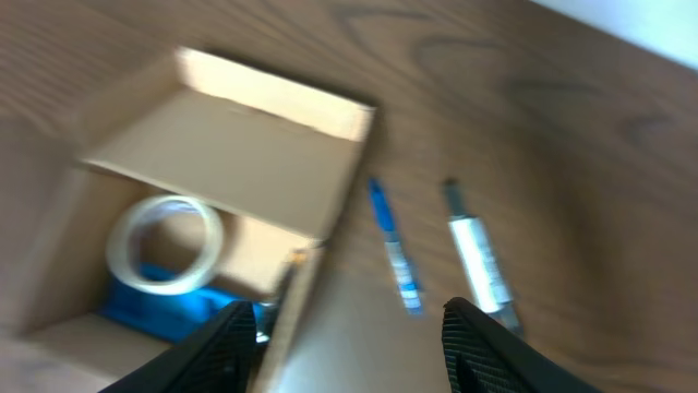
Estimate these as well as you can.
Checking alignment with the blue package seen at (x=166, y=316): does the arm go left or right?
Answer: left
The marker seen at (x=488, y=287), left of the hand or right of it?
Answer: right
Looking at the image, how far left or right of the fingertips is the blue pen seen at (x=408, y=287), in m?
Answer: 0.061 m to the right
How far is the marker seen at (x=488, y=287) in front of your fingers, counting only the gripper's forward direction, in m?
Answer: about 0.202 m
Determine the axial distance between the fingertips and the blue pen seen at (x=408, y=287). Measure in m.
Answer: about 0.213 m
